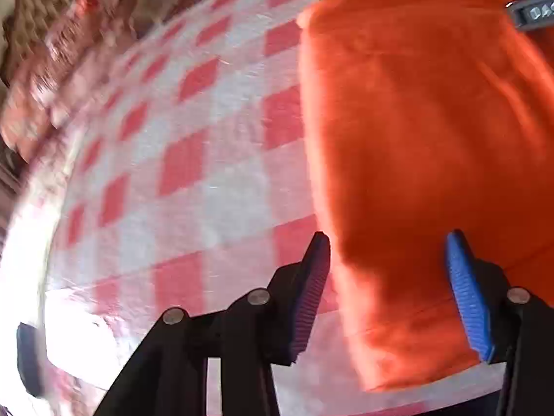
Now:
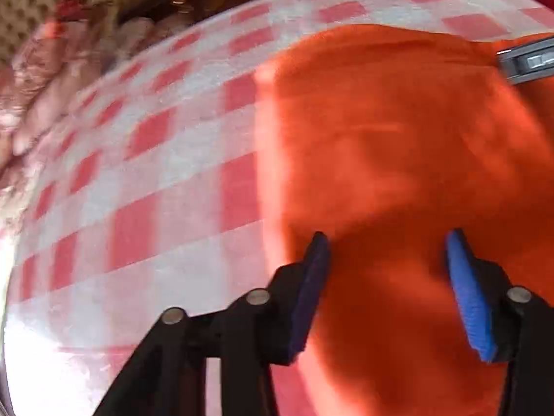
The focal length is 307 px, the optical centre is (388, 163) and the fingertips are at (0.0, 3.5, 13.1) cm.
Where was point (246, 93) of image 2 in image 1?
[285, 40]
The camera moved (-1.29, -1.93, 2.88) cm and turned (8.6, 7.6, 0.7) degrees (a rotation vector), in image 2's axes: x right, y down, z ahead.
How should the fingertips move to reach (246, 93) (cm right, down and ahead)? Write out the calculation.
Same point in image 1: (285, 40)
Lens distortion: too large to triangulate
Estimated depth ≈ 26.3 cm
Right of the camera ≈ -13.5 cm
Down from the camera ≈ -6.7 cm
From the fingertips = (right, down, depth) − fingertips = (-13.5, -6.7, 26.3) − (0.0, 3.5, 13.1) = (-13.5, -10.2, 13.2) cm
Between the fingers? no
